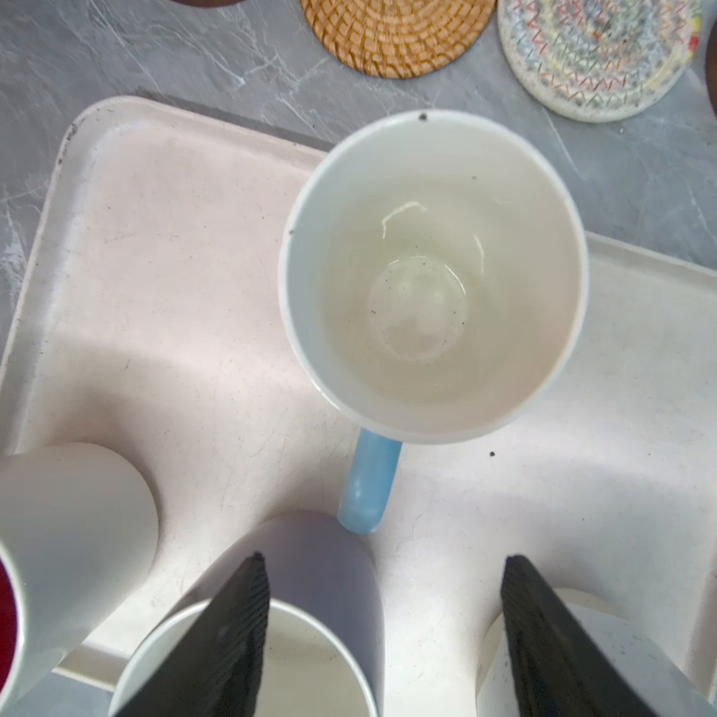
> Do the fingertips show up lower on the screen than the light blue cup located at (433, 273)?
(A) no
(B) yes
B
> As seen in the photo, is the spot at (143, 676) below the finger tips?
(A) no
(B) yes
B
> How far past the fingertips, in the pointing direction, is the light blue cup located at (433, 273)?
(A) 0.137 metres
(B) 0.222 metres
A
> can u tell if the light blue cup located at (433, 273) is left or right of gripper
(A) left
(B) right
B
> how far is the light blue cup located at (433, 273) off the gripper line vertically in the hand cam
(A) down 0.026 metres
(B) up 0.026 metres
B
